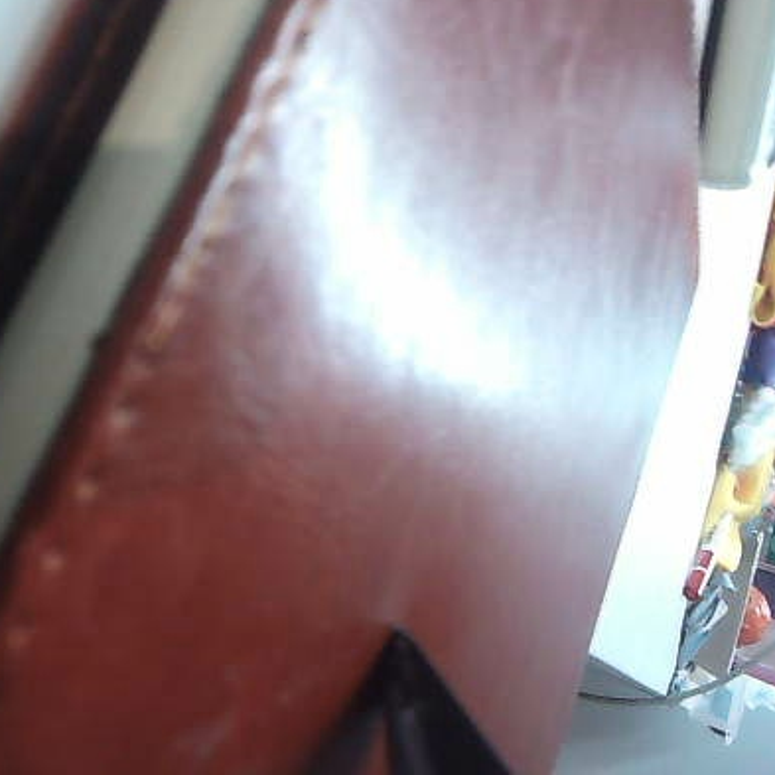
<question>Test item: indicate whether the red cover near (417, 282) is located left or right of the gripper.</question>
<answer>Right.</answer>
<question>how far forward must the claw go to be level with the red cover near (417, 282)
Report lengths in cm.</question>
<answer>About 0.9 centimetres.</answer>
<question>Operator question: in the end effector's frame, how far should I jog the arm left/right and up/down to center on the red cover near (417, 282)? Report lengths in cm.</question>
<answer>Right 2.2 centimetres, then up 4.1 centimetres.</answer>
